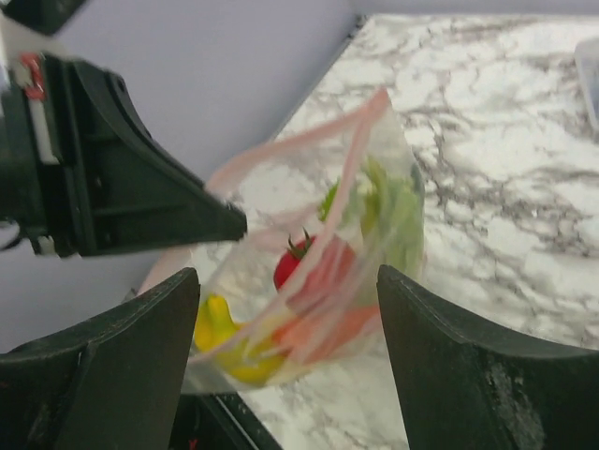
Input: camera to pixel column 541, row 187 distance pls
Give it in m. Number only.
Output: 0.436
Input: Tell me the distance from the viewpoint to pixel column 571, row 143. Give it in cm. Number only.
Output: 44.3
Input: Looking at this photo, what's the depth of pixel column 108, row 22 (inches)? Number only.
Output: 20.1
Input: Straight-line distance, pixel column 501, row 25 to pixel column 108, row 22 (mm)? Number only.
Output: 597
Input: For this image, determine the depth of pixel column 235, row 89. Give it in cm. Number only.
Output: 67.9
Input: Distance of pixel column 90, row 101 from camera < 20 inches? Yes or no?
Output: Yes
